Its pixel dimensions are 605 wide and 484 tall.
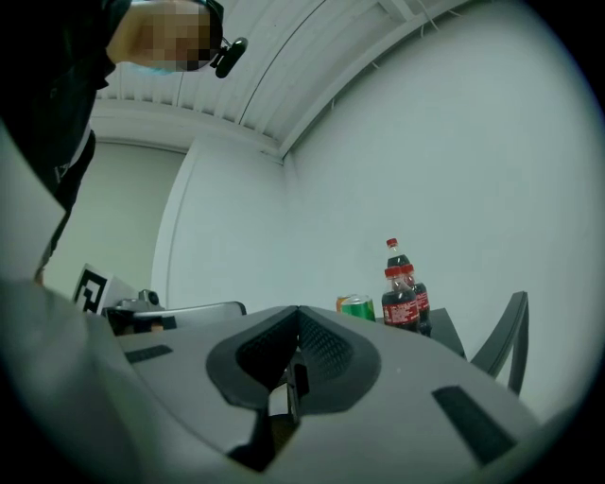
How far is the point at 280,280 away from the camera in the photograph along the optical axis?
1.06 metres

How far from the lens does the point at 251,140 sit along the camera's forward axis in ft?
4.30

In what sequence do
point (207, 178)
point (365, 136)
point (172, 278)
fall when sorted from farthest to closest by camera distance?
1. point (207, 178)
2. point (365, 136)
3. point (172, 278)

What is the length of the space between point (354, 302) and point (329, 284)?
712 millimetres

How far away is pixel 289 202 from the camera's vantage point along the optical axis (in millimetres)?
1374

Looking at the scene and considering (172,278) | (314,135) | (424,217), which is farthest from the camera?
(314,135)

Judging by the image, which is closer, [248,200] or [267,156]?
[248,200]

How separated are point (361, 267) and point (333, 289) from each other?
24.7 centimetres

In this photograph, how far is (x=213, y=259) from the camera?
2.729 ft

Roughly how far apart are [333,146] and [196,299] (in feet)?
4.82

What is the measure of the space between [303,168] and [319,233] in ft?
2.34

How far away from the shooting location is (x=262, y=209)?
120.0cm

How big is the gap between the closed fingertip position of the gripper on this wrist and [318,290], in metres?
0.95

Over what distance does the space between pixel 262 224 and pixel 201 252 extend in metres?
0.51

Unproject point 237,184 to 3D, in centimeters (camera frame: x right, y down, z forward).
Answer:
(-54.9, -46.7, 113.6)

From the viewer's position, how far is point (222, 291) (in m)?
0.80

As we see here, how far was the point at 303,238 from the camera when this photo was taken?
1179mm

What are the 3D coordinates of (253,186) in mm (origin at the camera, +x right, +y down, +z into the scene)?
(-434, -477, 1232)

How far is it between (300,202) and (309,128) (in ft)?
2.98

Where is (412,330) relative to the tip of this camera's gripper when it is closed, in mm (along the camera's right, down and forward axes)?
(176, 86, 55)

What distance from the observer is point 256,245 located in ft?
3.44

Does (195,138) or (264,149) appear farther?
(264,149)

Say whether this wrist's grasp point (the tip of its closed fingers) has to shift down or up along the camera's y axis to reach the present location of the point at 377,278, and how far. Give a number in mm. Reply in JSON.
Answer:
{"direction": "down", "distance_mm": 158}

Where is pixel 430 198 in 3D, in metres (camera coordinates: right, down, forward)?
(0.599, -0.184, 0.516)

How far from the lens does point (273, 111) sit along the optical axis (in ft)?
3.87

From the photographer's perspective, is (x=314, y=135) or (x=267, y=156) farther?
(x=267, y=156)

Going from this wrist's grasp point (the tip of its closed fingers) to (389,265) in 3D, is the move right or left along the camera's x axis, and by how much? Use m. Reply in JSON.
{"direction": "right", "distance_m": 0.238}
